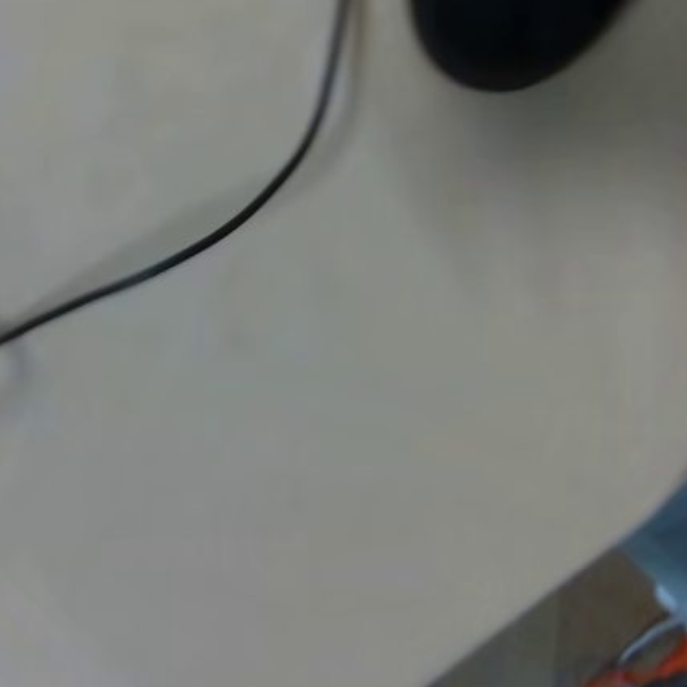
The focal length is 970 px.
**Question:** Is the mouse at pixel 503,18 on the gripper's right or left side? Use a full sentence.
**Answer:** To reach the mouse at pixel 503,18, the hand has to go right.

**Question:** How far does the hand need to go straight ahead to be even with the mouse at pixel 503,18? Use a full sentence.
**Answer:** To be level with the mouse at pixel 503,18, the gripper must still advance 155 millimetres.

